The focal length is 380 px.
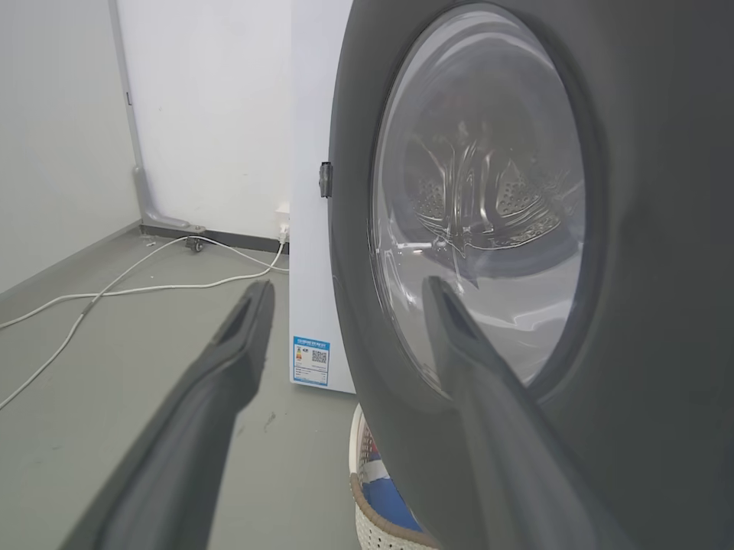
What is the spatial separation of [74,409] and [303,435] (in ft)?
1.412

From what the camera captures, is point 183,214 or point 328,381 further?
point 183,214

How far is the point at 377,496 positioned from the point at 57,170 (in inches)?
40.57

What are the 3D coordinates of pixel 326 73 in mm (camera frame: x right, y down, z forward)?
(-50, -249, 451)

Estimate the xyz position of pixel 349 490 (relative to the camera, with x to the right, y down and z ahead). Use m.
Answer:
(-0.028, 0.337, 0.589)

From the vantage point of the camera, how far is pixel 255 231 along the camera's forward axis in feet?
4.100

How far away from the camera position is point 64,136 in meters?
0.882

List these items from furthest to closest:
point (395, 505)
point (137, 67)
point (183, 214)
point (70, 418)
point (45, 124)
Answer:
1. point (183, 214)
2. point (137, 67)
3. point (45, 124)
4. point (70, 418)
5. point (395, 505)

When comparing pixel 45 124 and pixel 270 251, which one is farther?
pixel 270 251

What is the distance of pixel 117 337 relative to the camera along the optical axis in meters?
0.852

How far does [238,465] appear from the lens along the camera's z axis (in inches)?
24.18

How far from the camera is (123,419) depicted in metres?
0.670

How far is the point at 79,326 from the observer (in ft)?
2.863

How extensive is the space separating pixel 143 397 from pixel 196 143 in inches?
29.82

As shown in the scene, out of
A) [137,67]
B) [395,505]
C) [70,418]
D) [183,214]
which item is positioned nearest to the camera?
[395,505]

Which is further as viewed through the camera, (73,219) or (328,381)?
(73,219)

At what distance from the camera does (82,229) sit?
100.8 centimetres

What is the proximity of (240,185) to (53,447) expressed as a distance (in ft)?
2.664

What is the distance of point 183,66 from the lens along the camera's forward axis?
1.002 meters

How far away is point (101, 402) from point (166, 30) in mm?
939

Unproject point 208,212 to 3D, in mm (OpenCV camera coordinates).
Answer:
(-529, -209, 1237)

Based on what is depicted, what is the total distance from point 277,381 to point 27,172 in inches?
29.26

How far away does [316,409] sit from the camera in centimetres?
72.0
